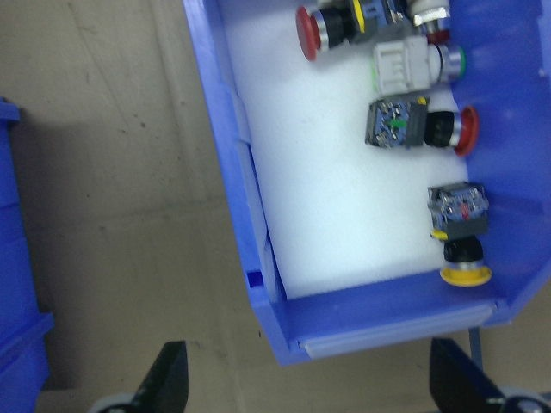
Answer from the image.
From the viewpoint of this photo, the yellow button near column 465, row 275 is 323 mm away.
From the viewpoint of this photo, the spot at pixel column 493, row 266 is 318 mm away.
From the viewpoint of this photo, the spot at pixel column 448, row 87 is 333 mm away.
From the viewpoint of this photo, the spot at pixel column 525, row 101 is 249 mm away.
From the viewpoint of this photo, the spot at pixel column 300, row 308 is 343 mm away.
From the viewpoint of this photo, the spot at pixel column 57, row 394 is 388 mm away.
